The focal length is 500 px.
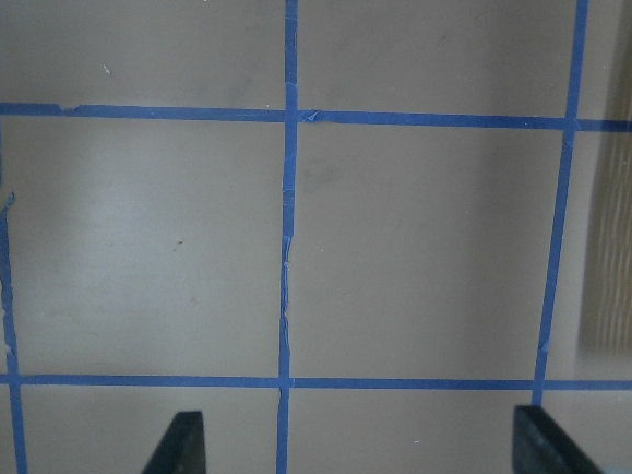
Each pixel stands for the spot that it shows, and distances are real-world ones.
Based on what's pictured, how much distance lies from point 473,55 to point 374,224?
0.163 metres

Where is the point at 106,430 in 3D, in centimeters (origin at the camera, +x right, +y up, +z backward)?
(-19.6, -18.2, -47.6)

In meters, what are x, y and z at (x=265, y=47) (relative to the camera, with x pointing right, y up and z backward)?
(-0.041, 0.155, -0.411)

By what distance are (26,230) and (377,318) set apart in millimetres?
315

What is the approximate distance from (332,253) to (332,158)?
0.274 feet

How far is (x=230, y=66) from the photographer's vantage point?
0.413 metres

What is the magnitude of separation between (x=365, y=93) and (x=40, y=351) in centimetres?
36.7

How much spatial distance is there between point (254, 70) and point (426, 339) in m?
0.281

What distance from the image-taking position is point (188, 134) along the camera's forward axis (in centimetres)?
42.4

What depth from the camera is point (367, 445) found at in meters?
0.485

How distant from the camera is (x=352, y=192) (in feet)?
1.433

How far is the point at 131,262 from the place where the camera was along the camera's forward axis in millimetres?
444

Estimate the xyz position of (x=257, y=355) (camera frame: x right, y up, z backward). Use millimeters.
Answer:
(-54, -109, -465)

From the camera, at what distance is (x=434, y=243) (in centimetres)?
44.8

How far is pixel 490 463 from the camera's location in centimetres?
49.2

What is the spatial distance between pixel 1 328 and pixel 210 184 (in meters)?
0.229

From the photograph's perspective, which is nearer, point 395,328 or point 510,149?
point 510,149

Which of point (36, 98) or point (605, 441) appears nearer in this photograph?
point (36, 98)

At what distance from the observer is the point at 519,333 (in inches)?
18.35

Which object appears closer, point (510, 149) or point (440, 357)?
point (510, 149)

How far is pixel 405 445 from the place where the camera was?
0.486 meters
